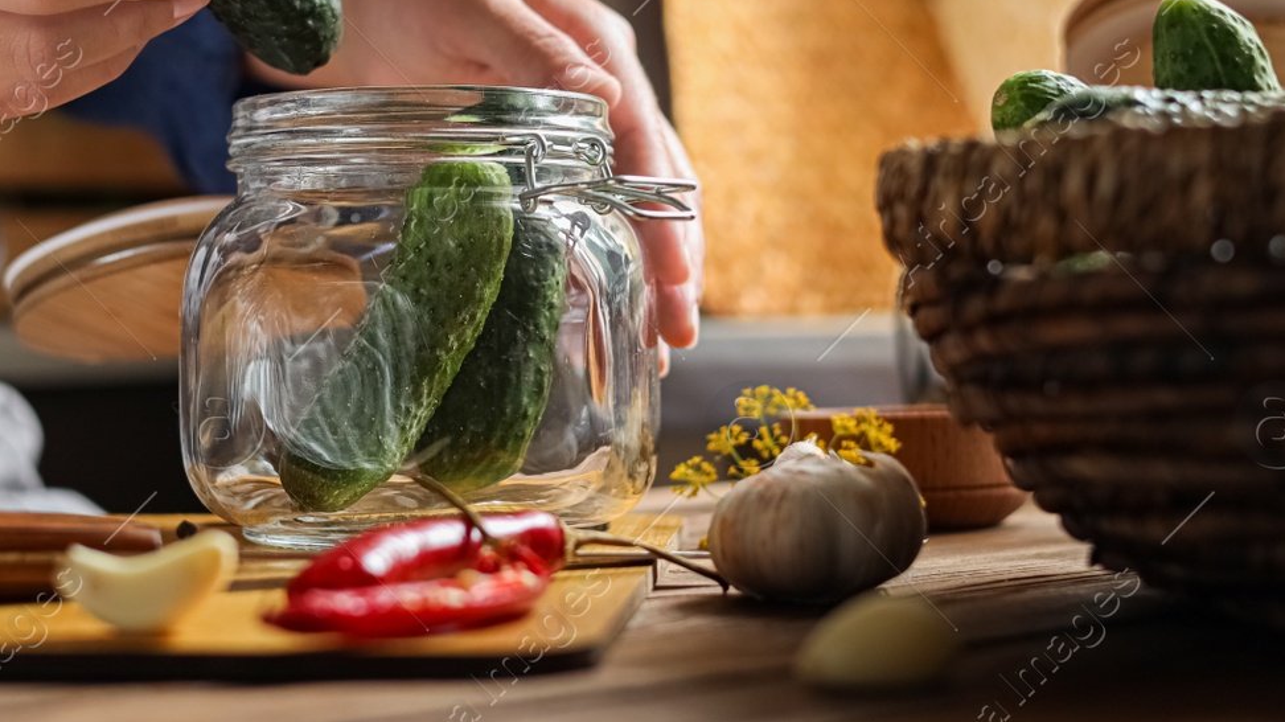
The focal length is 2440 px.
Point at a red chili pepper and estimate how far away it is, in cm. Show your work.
Position in the image: (438, 552)
Edges: (295, 575), (565, 533)
Span in pixels = √((565 − 295)² + (575 − 533)²) = 273 px
Real span ≈ 6.4 cm
Distance from the camera = focal length × real span / span in pixels = 2440 × 6.4 / 273 = 57.2 cm
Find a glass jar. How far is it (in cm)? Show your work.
Position in the image: (421, 312)
Edges: (184, 406), (686, 206)
Span in pixels = √((686 − 184)² + (406 − 206)²) = 540 px
Real span ≈ 14.6 cm
Distance from the camera = focal length × real span / span in pixels = 2440 × 14.6 / 540 = 66.0 cm
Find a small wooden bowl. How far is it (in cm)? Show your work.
Position in the image: (945, 464)
Edges: (813, 410), (1013, 512)
Span in pixels = √((1013 − 813)² + (512 − 410)²) = 225 px
Real span ≈ 6.6 cm
Distance from the camera = focal length × real span / span in pixels = 2440 × 6.6 / 225 = 71.6 cm
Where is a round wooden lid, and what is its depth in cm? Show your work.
Position in the image: (111, 283)
Edges: (16, 336), (230, 199)
Span in pixels = √((230 − 16)² + (336 − 199)²) = 254 px
Real span ≈ 8.0 cm
Distance from the camera = focal length × real span / span in pixels = 2440 × 8.0 / 254 = 76.9 cm
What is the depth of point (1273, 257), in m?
0.480
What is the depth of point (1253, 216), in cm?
47.4
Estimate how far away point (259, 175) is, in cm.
67.7
